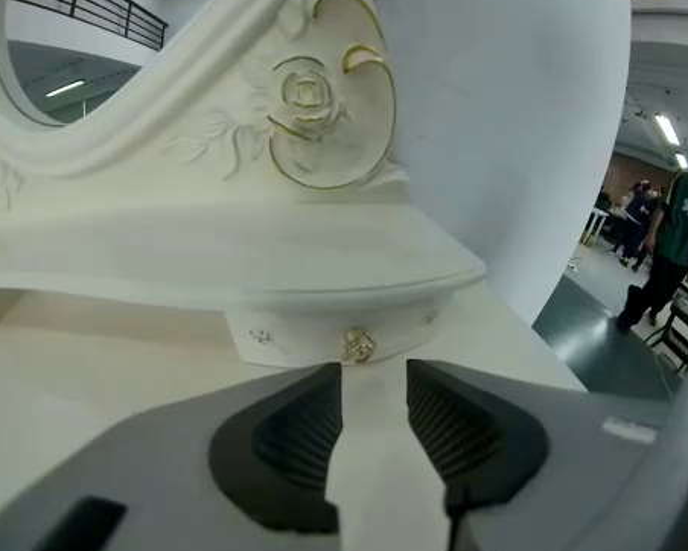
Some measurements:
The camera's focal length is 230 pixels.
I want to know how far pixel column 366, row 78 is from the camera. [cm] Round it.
~16 centimeters

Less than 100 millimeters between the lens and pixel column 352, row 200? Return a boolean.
false

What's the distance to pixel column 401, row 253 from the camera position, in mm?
~158 millimeters

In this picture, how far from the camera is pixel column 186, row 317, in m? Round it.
~0.20 meters

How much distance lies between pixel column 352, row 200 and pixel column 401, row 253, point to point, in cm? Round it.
~9 centimeters

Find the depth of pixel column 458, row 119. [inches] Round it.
~9 inches

